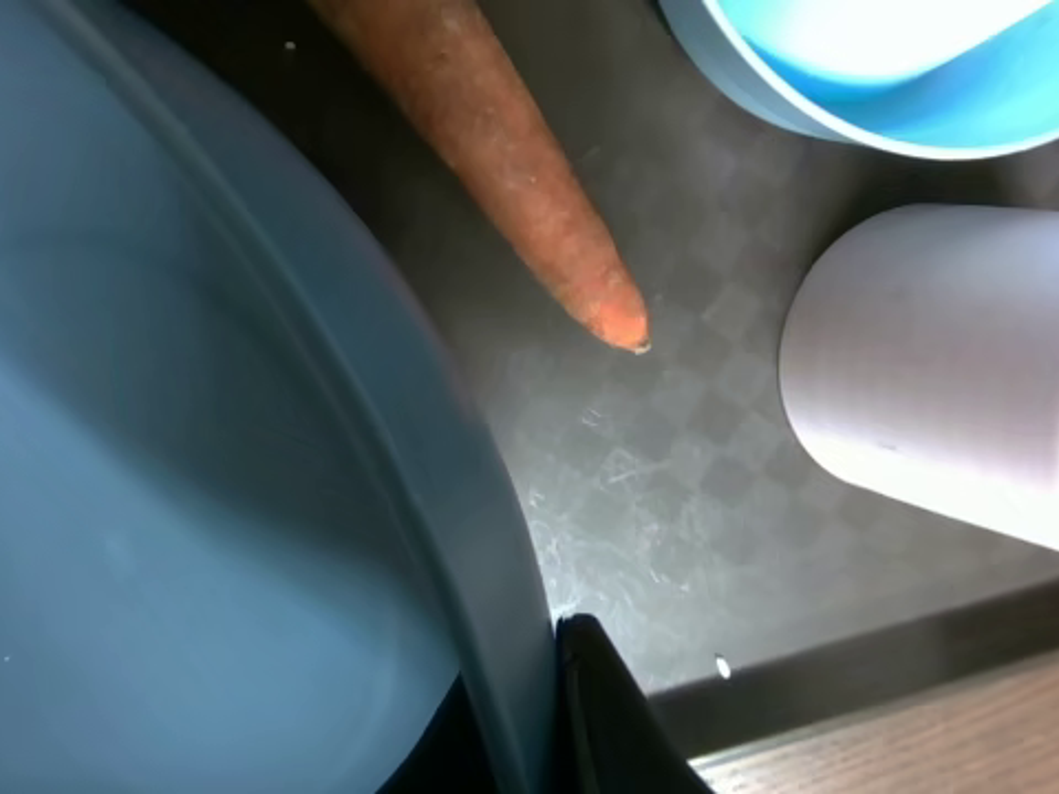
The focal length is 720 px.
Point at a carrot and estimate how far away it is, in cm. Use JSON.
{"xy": [424, 43], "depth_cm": 14.0}
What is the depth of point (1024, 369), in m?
0.120
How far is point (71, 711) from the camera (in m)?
0.136
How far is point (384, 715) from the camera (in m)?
0.118
